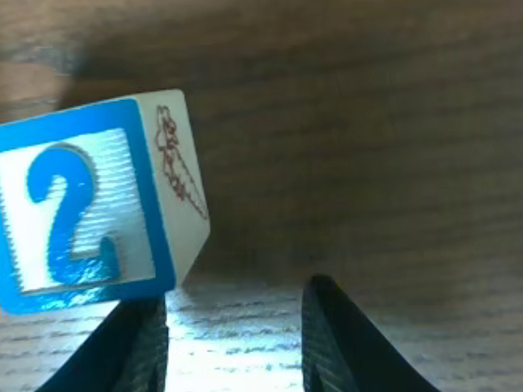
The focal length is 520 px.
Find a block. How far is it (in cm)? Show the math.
Position in the image: (81, 174)
Edges: (69, 110), (108, 299)
Apparent span = sqrt((108 - 69)^2 + (299 - 110)^2) = 193 px
Physical span: about 2.8 cm
Distance = focal length * physical span / apparent span = 520 * 2.8 / 193 = 7.5 cm
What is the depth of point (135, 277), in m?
0.07
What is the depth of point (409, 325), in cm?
10.2
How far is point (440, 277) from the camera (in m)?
0.10
